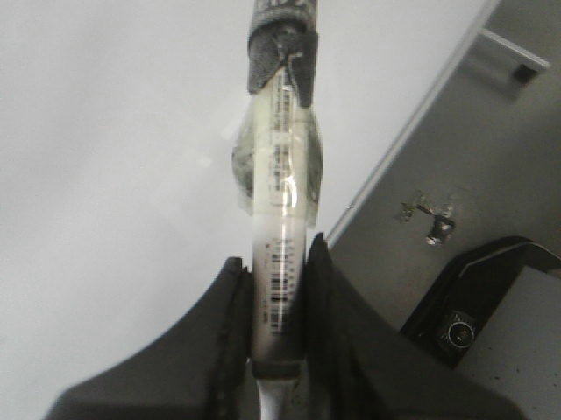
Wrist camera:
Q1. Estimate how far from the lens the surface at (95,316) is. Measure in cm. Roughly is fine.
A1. Roughly 31cm.

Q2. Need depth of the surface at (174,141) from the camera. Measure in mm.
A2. The surface at (174,141) sits about 292mm away.

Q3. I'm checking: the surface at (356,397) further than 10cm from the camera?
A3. No.

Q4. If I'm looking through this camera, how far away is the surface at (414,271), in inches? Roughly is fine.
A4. Around 42in.

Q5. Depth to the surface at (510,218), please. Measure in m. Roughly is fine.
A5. It's roughly 1.07m from the lens.

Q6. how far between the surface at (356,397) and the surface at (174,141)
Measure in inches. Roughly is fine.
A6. Estimated: 10in.

